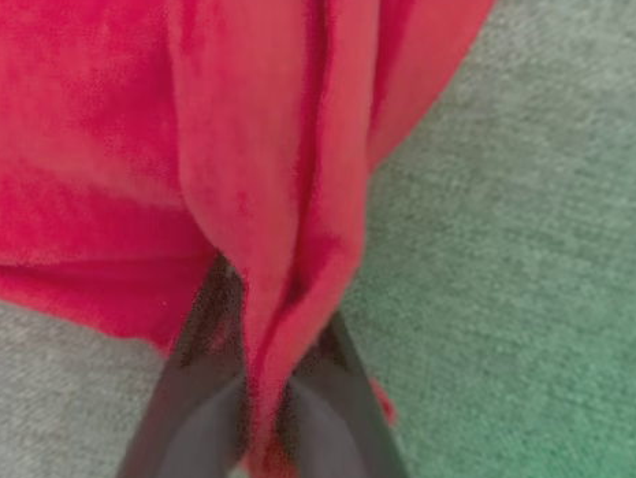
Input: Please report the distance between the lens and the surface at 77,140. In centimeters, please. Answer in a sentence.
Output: Relative to the camera, the surface at 77,140 sits at a depth of 8.5 centimeters.
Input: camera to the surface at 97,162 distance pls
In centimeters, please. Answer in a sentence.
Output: The distance from the camera to the surface at 97,162 comes out to 8.6 centimeters.
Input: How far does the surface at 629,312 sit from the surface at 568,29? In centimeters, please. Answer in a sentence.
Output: The distance from the surface at 568,29 to the surface at 629,312 is 3.6 centimeters.
